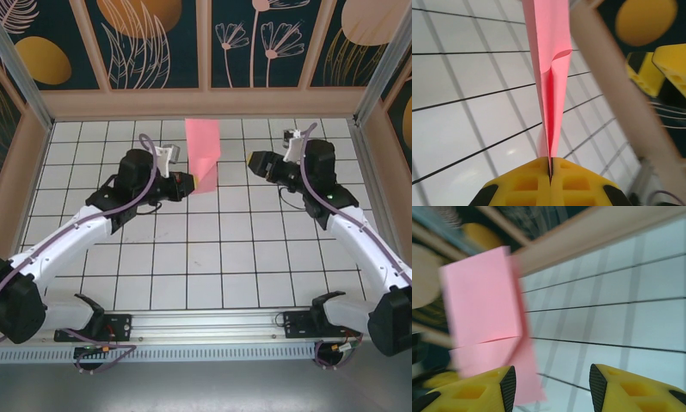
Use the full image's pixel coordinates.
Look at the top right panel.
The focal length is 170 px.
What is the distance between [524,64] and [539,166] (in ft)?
1.318

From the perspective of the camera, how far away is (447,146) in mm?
267

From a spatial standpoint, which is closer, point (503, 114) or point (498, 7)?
point (503, 114)

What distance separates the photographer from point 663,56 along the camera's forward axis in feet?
0.501

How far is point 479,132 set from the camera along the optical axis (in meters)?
0.307

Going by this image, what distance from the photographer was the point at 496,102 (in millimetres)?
354

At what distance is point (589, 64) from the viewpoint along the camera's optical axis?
0.698m

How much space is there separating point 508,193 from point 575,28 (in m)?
0.804

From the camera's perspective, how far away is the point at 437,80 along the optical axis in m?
0.297

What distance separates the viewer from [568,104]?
502 millimetres

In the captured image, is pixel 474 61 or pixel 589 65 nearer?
pixel 474 61

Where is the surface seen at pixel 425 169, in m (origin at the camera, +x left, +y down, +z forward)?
(0.175, 0.094, 0.239)

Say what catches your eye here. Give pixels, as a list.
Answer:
- sheet [551, 82]

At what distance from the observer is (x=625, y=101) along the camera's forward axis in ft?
2.259

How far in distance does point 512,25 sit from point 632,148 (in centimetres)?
59.9

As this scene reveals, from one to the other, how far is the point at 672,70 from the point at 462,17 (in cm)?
42.2

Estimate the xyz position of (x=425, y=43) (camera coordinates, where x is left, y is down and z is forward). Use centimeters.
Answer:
(22.7, -11.2, 30.9)
